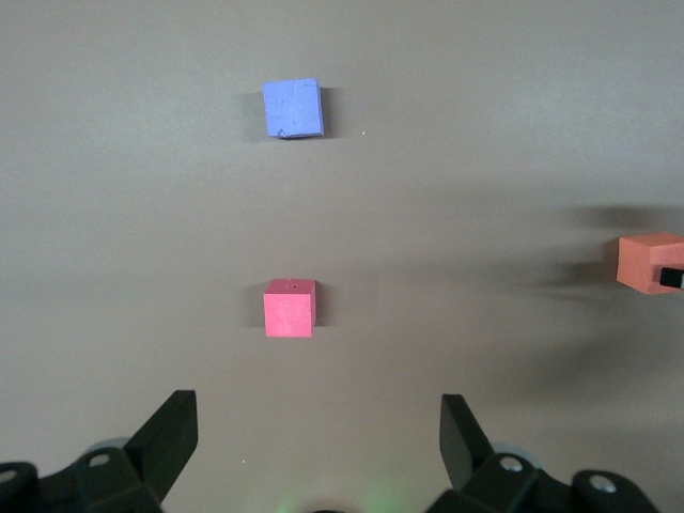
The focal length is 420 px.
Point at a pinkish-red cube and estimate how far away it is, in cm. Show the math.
Pixel: (290, 307)
Edge pixels: (289, 279), (289, 337)
Apparent span = 337 - 279 = 58 px
Actual span ≈ 7.8 cm
Distance from the camera = focal length × actual span / apparent span = 420 × 7.8 / 58 = 56.5 cm
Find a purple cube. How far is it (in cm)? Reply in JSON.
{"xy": [294, 107], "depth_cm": 46.4}
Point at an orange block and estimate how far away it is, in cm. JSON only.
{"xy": [649, 263], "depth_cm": 50.6}
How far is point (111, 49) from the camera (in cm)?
50.5
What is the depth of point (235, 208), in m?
0.554
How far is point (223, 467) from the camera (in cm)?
65.8
